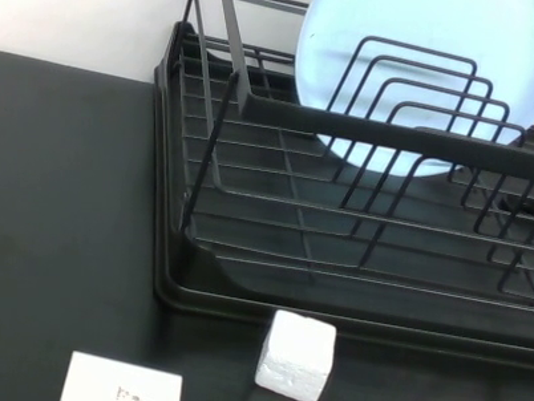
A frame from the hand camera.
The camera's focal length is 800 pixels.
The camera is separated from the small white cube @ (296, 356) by 44.4 cm.
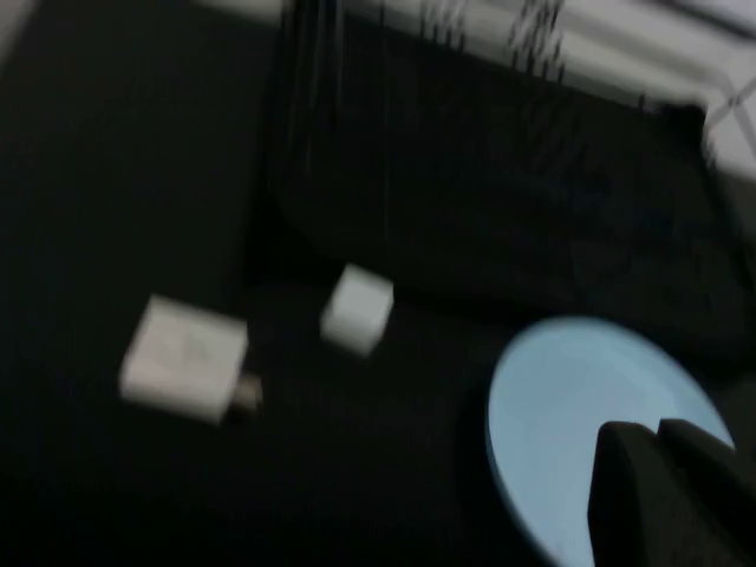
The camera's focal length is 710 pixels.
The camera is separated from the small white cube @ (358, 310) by 46.8 cm.
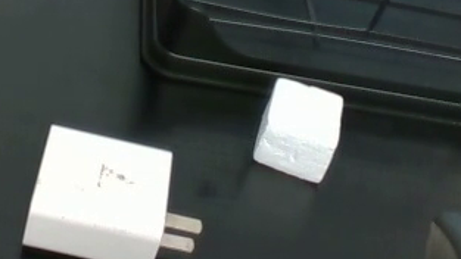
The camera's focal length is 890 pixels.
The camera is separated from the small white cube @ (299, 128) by 44.3 cm.
